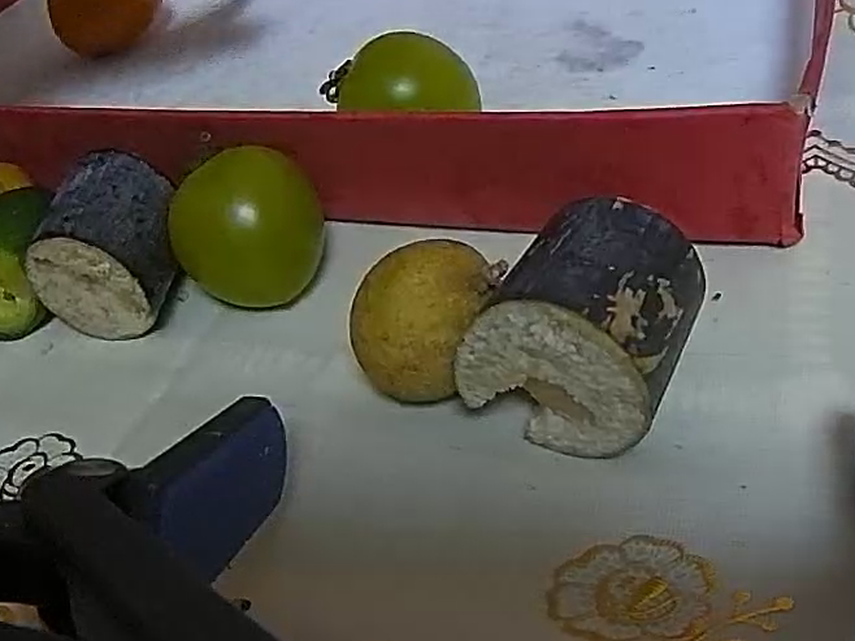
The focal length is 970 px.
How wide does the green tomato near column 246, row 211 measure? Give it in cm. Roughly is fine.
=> about 4 cm
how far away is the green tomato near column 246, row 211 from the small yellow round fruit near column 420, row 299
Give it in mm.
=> about 51 mm
